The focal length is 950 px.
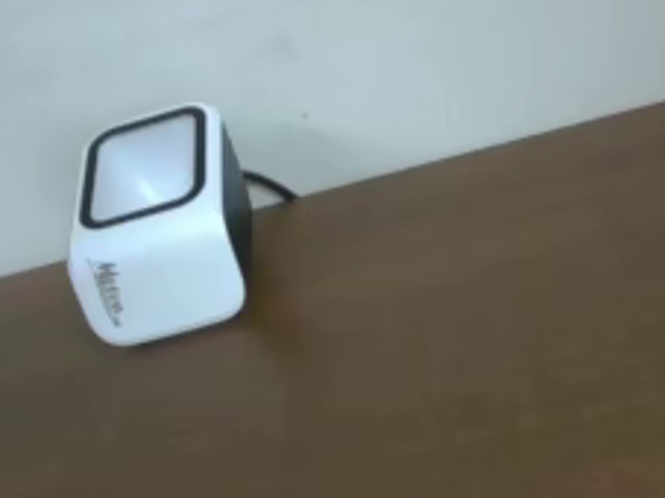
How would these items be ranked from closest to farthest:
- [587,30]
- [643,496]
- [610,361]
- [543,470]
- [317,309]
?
1. [643,496]
2. [543,470]
3. [610,361]
4. [317,309]
5. [587,30]

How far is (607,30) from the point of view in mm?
587

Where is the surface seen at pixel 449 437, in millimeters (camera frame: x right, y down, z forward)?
(48, 77, 381)

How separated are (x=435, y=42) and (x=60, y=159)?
26.0 cm

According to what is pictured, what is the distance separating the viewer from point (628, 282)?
435 millimetres

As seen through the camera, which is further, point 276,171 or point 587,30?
point 276,171

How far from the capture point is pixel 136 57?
0.612 metres

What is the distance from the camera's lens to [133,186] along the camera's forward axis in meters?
0.540

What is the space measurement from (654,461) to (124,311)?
29.5 cm

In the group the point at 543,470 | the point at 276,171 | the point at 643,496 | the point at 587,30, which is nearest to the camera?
the point at 643,496

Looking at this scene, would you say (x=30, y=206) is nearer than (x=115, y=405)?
No

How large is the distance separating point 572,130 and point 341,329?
22.8cm

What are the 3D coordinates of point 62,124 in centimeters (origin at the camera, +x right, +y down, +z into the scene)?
(-17.4, -8.1, 63.6)

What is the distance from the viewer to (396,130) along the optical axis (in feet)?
2.050

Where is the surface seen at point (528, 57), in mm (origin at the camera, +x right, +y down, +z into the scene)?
(125, -121, 597)

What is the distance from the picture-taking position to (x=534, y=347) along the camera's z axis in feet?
1.361

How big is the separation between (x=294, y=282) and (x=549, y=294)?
0.505 ft

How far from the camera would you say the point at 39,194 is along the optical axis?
661mm

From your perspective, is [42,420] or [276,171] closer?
[42,420]

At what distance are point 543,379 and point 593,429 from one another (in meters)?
0.041

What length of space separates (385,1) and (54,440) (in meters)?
0.319

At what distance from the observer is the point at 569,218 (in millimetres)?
505

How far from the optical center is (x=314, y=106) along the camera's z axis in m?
0.621
